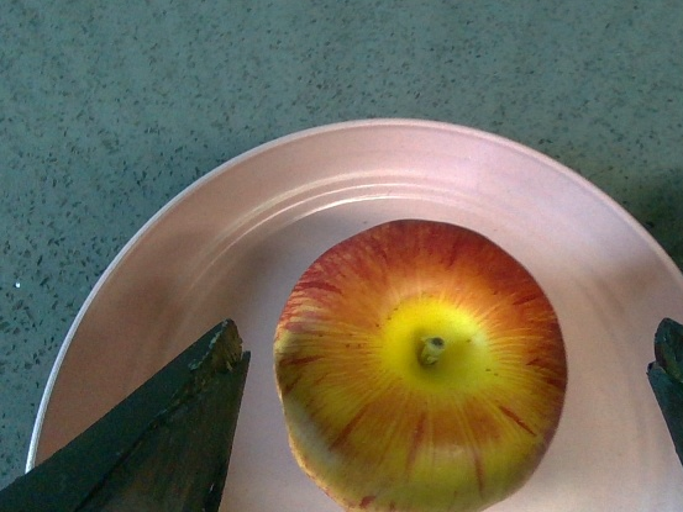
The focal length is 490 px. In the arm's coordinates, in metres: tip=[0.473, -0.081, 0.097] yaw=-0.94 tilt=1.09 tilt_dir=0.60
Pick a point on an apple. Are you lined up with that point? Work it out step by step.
Apple: pixel (421, 363)
Going straight down, the gripper lands at: (435, 331)
Error right in the image ~ -0.003 m
Error up in the image ~ -0.006 m
Image right, in the arm's axes = (cos(yaw), sin(yaw)) = (cos(-0.94), sin(-0.94)) = (0.590, -0.808)
Image up, in the arm's axes = (-sin(yaw), cos(yaw)) = (0.808, 0.590)
Move = error right * image right + error up * image up = -0.003 * (0.590, -0.808) + (-0.006) * (0.808, 0.590) = (-0.007, -0.001) m
Goal = tip + move = (0.473, -0.081) + (-0.007, -0.001) = (0.466, -0.082) m
Distance to move = sqrt((-0.007)**2 + (-0.001)**2) = 0.007 m
Lined up (within 0.02 m)? 0.007 < 0.02, so yes
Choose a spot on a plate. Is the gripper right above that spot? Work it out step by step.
Plate: pixel (309, 185)
Going straight down, the gripper lands at: (435, 331)
Error right in the image ~ -0.037 m
Error up in the image ~ 0.070 m
Image right, in the arm's axes = (cos(yaw), sin(yaw)) = (cos(-0.94), sin(-0.94)) = (0.590, -0.808)
Image up, in the arm's axes = (-sin(yaw), cos(yaw)) = (0.808, 0.590)
Move = error right * image right + error up * image up = -0.037 * (0.590, -0.808) + 0.070 * (0.808, 0.590) = (0.035, 0.071) m
Goal = tip + move = (0.473, -0.081) + (0.035, 0.071) = (0.508, -0.010) m
Distance to move = sqrt(0.035**2 + 0.071**2) = 0.079 m
Lined up (within 0.02 m)? 0.079 >= 0.02, so no
